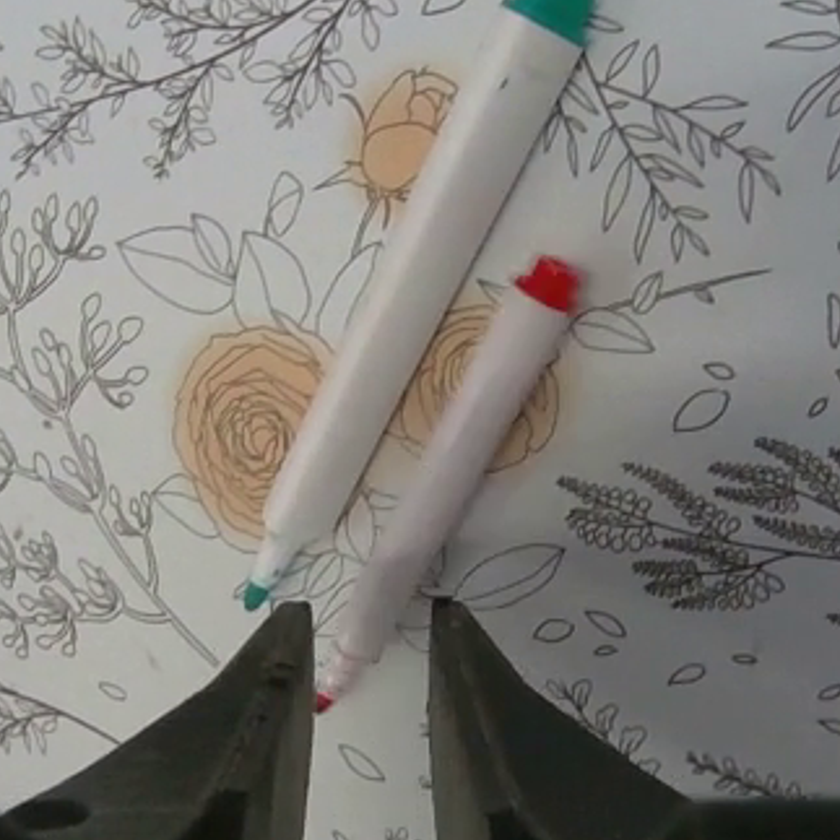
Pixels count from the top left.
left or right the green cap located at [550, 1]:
right
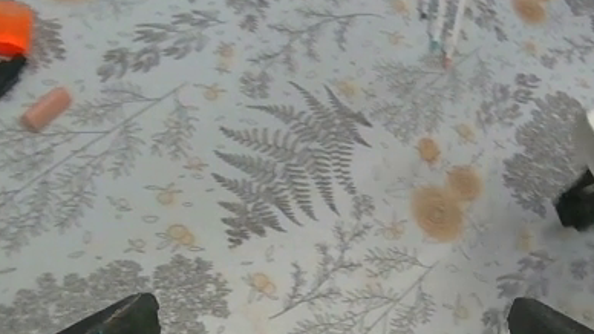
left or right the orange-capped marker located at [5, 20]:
left
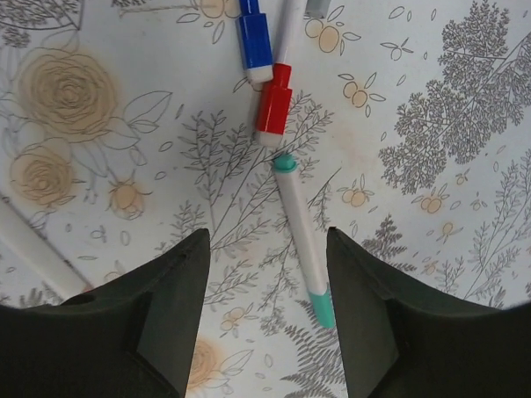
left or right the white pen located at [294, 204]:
right
